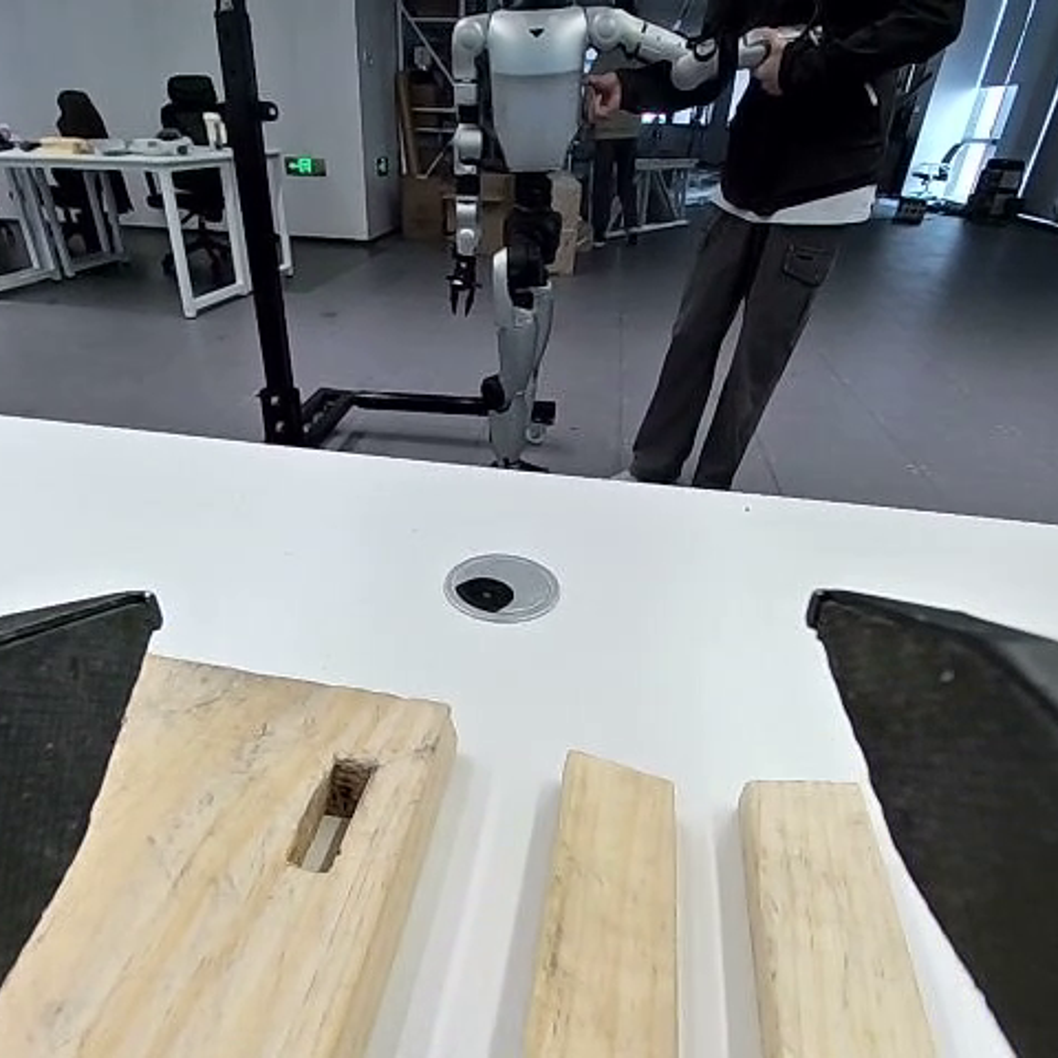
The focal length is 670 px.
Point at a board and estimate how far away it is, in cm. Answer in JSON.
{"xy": [836, 981], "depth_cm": 16.5}
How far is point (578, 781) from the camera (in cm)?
21.5
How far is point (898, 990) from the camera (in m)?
0.163
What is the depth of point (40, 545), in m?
0.358
